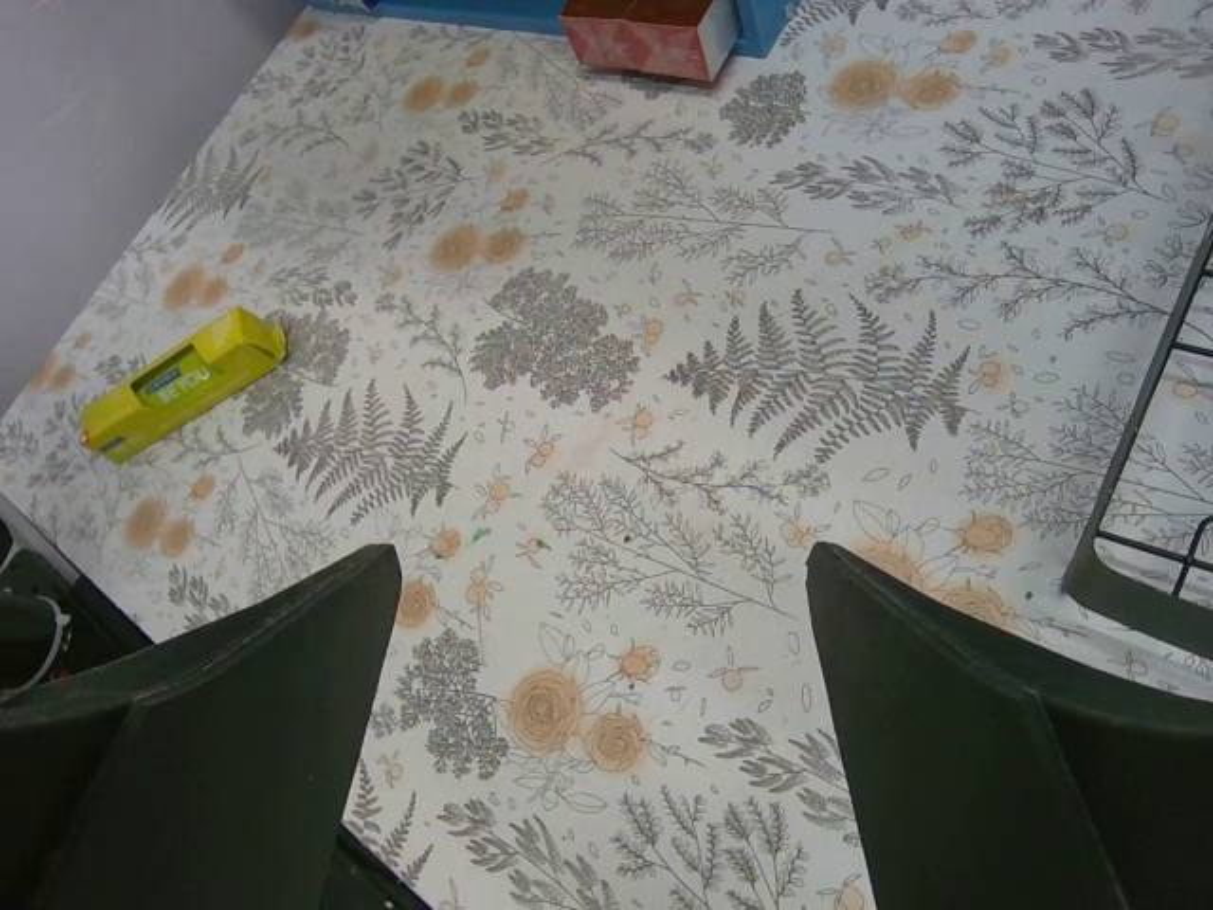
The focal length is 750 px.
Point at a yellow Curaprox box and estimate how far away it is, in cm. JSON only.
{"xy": [237, 349], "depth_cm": 52.8}
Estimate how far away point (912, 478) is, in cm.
35.4
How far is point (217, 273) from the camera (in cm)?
62.8
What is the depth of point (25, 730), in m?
0.055
